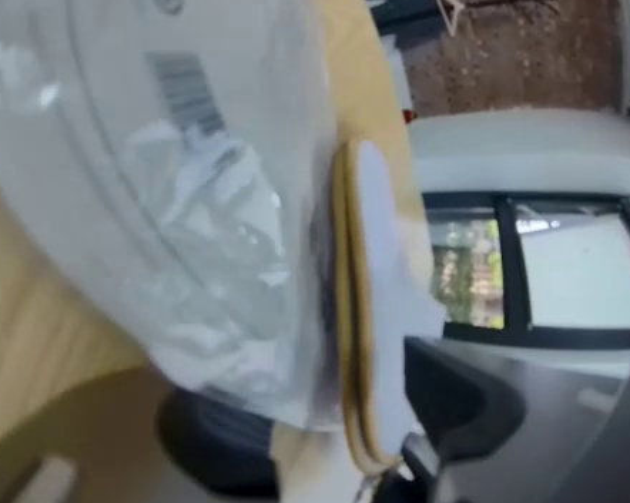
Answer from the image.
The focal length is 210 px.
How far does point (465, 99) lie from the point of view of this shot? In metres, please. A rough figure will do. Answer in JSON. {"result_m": 1.46}
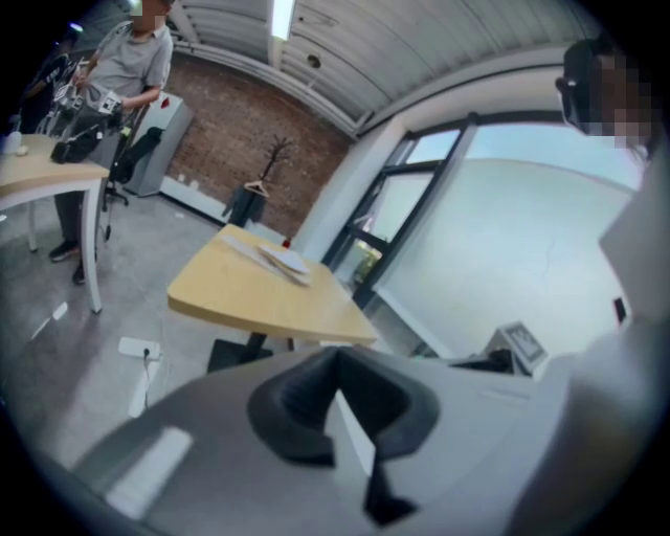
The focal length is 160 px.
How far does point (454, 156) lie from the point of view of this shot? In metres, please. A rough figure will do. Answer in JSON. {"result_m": 0.90}
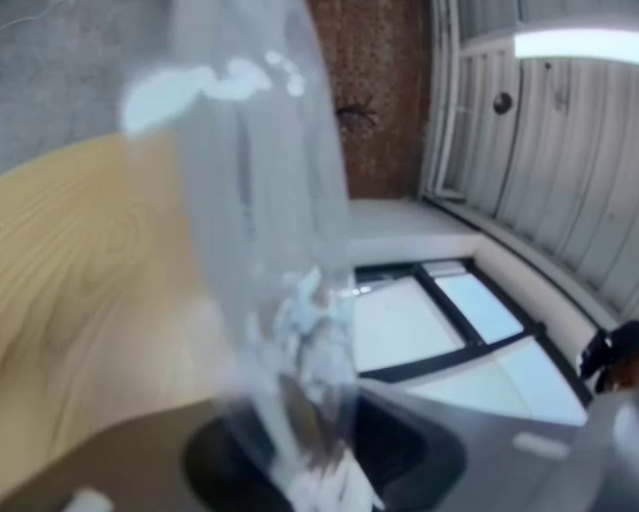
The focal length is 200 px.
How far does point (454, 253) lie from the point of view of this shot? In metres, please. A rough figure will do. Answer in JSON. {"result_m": 1.75}
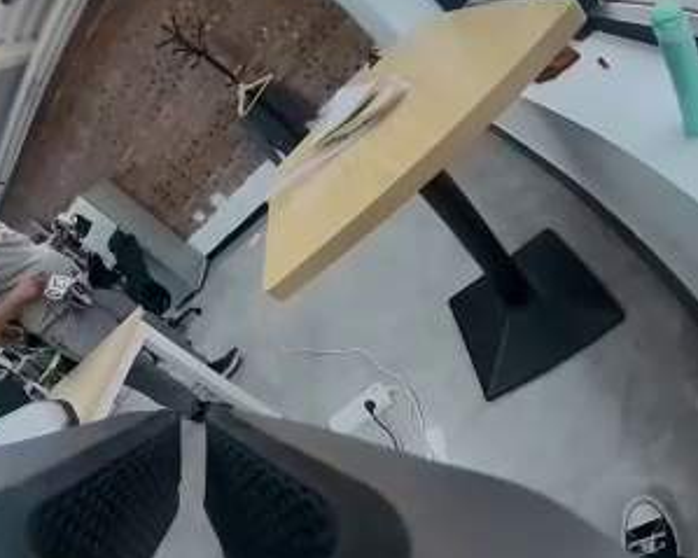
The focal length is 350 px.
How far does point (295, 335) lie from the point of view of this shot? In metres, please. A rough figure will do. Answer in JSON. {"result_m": 1.82}
